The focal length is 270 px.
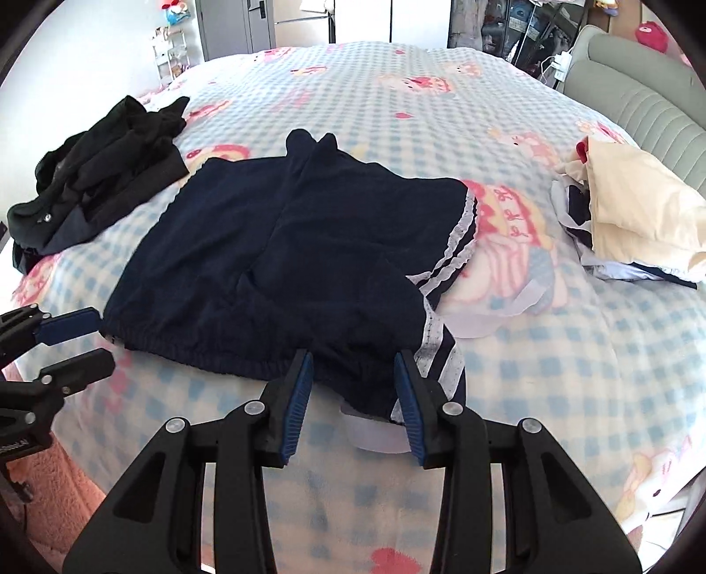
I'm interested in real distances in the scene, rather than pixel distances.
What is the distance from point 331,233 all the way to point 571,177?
0.321 m

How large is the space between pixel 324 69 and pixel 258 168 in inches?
24.31

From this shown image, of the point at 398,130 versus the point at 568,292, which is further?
the point at 398,130

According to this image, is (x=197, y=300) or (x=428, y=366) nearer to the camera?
(x=428, y=366)

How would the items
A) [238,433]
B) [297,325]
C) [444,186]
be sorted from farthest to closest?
[444,186] > [297,325] > [238,433]

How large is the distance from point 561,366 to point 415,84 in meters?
0.721

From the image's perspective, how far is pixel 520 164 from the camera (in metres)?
0.321

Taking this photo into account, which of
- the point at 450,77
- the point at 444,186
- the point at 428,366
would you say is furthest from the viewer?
the point at 450,77

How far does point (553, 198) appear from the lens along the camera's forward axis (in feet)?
0.901

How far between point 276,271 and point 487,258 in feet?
0.548

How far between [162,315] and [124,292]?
0.183 feet

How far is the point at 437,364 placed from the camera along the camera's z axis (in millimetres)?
127

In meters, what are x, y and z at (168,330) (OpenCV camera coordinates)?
(-0.129, 0.030, 0.158)

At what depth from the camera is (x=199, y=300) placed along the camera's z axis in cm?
16.9

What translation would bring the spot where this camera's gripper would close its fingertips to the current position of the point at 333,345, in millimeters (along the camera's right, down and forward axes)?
(-11, -6, 9)

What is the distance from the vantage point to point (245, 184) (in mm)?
248

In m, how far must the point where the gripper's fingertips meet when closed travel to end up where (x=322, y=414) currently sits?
0.041

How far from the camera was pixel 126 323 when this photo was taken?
0.508 feet

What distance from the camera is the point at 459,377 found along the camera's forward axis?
0.128m

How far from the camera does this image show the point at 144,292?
16.9 cm

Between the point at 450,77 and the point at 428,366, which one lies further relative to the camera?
the point at 450,77

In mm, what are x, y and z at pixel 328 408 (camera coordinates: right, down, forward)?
(-13, 68, 142)

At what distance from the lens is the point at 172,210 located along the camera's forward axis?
0.758ft

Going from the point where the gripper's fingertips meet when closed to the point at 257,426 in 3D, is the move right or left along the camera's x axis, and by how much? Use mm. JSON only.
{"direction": "left", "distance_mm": 29}

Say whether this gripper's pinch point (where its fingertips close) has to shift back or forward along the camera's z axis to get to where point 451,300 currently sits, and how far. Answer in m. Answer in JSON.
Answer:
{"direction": "forward", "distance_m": 0.050}

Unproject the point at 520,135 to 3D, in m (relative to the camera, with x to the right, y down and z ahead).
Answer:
(0.333, -0.299, 0.394)

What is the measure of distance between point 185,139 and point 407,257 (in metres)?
0.485
